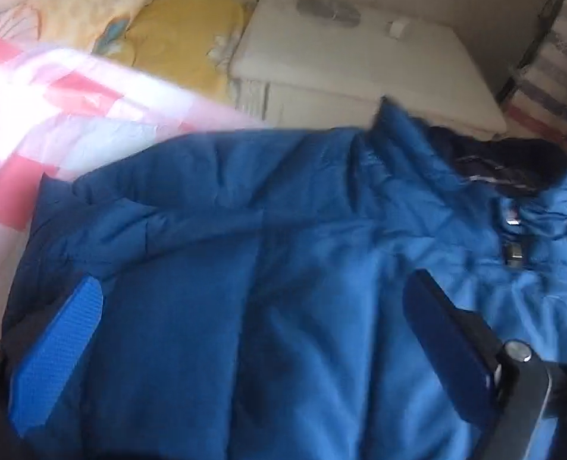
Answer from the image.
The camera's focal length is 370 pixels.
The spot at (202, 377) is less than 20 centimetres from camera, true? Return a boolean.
true
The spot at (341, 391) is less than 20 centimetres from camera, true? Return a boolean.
true
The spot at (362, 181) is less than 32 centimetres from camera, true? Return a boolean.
true
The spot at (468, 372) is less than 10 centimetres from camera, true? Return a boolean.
true
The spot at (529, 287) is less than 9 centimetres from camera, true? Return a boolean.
false
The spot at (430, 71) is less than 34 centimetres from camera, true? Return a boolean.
false
